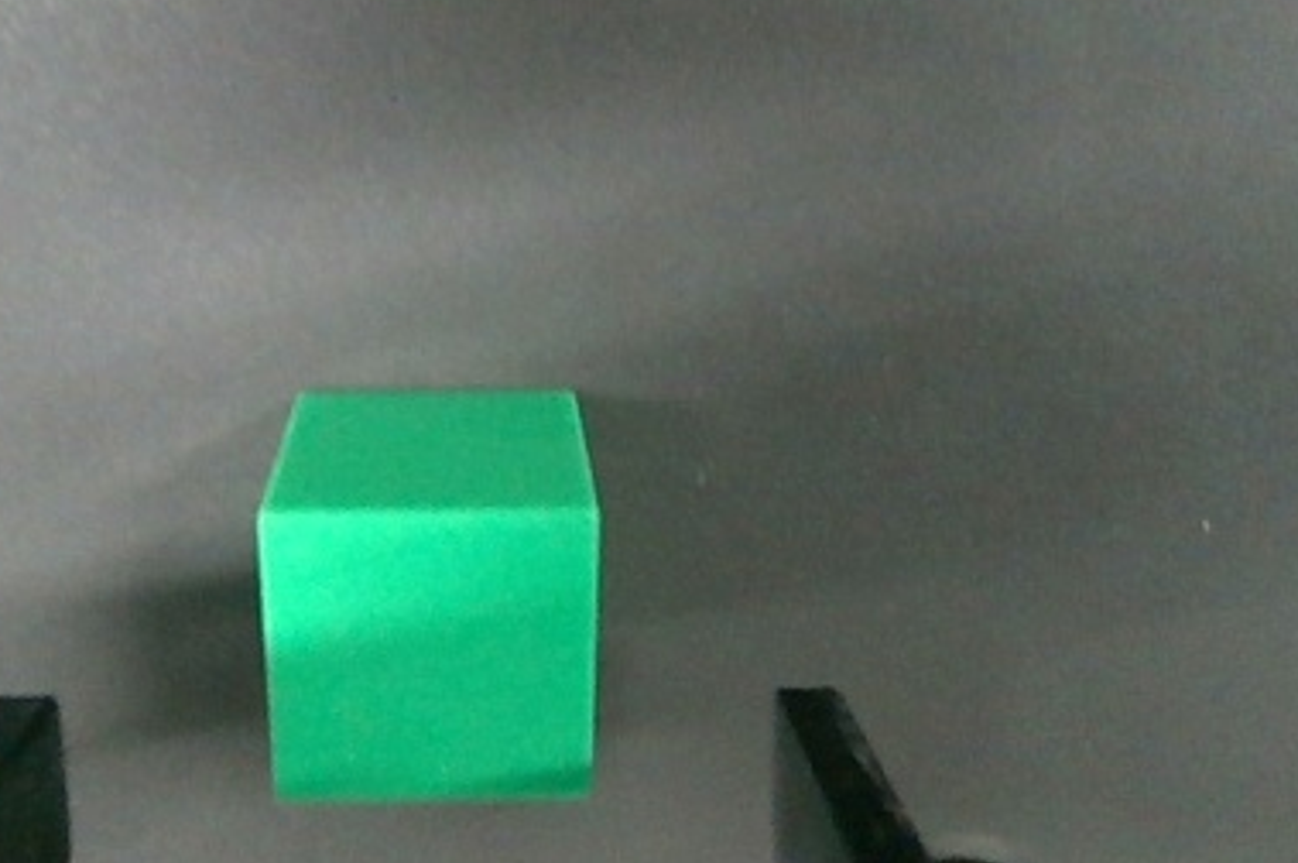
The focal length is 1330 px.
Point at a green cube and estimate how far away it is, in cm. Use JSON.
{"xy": [433, 597], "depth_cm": 13.6}
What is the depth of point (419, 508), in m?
0.134
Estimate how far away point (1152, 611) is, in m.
0.176
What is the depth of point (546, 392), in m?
0.165
